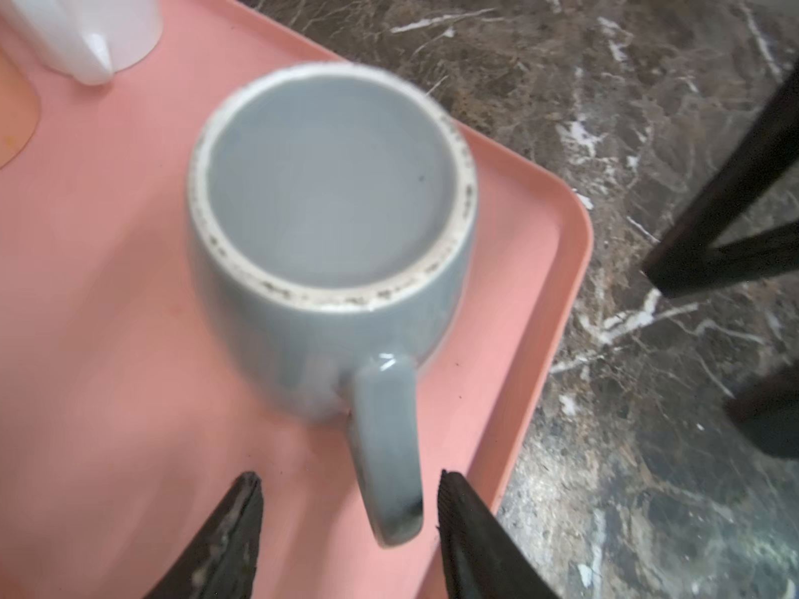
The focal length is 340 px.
**Distance the end effector must still advance to draw even with the pink tray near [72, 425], in m? No need to be exact.**
~0.04 m

**Depth of the white mug near [66, 26] from the viewer, in m? No need to be exact.**
~0.14 m

**Looking at the image, is the pink tray situated on the gripper's left or right?**
left

